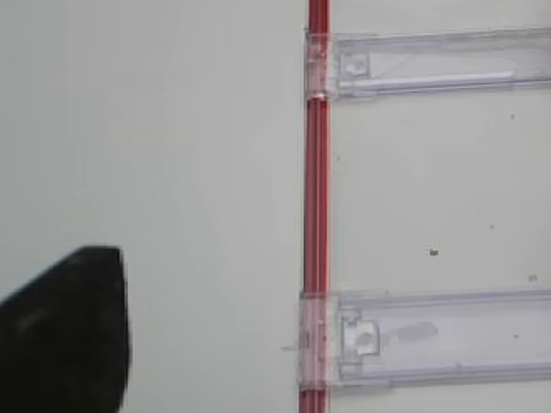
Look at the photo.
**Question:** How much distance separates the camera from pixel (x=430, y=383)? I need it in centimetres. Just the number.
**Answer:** 32.8

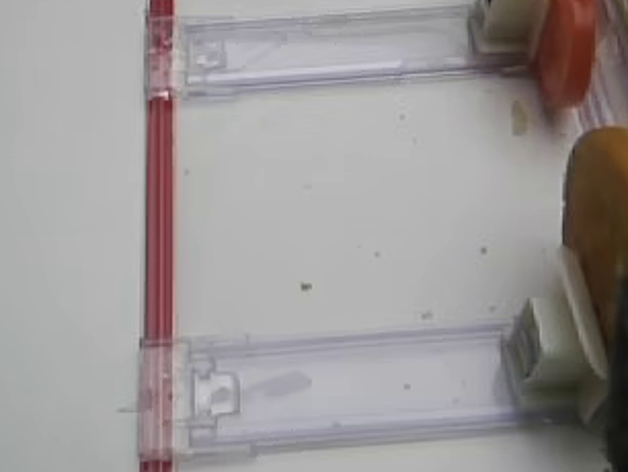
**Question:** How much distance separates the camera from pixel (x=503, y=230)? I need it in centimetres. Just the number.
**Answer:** 36.7

